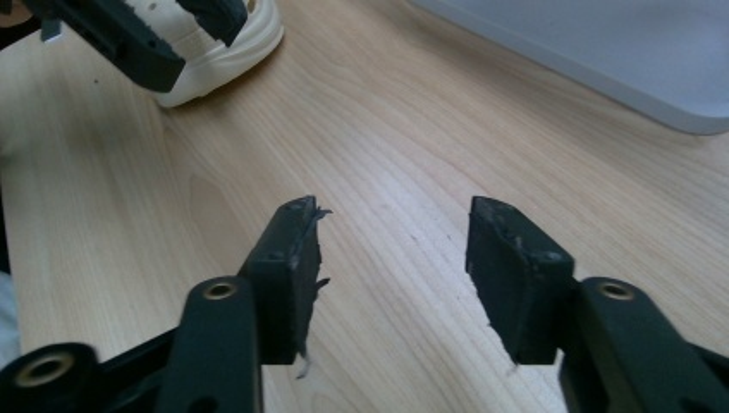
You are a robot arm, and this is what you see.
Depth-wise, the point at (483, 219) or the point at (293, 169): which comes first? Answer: The point at (483, 219)
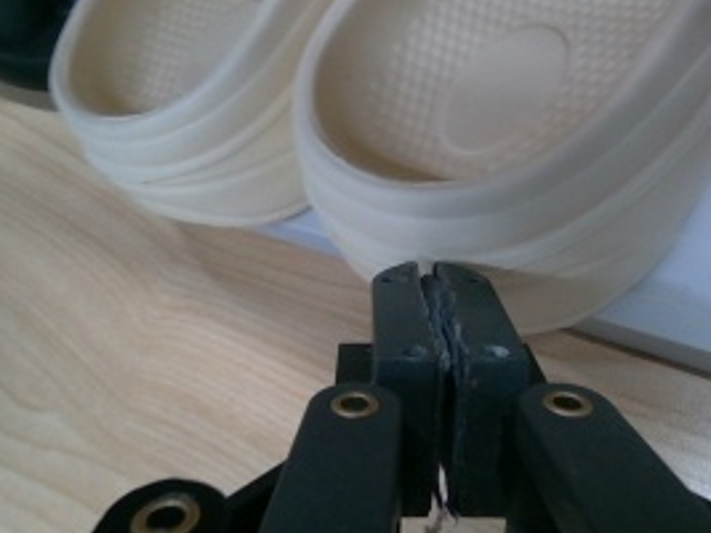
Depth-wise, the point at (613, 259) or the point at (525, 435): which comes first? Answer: The point at (525, 435)
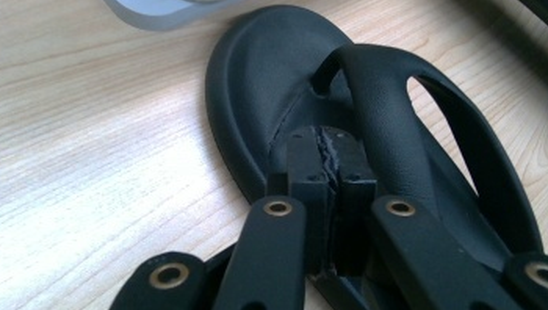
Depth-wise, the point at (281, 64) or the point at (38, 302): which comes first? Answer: The point at (38, 302)
